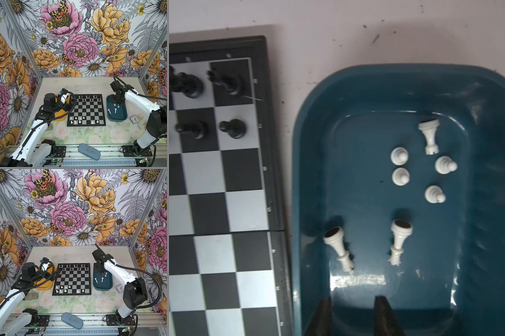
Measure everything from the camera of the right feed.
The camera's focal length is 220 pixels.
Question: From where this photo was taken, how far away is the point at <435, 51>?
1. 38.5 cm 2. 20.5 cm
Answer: 2

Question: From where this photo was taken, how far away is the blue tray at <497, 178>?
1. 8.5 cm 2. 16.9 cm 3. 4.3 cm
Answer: 2

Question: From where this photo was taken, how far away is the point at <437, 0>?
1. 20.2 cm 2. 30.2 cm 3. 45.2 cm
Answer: 1

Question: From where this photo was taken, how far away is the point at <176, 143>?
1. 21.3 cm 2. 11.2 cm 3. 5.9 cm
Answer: 1

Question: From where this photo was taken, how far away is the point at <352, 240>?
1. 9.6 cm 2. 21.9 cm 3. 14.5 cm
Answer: 2

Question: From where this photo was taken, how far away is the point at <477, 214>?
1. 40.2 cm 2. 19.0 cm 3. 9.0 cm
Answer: 2

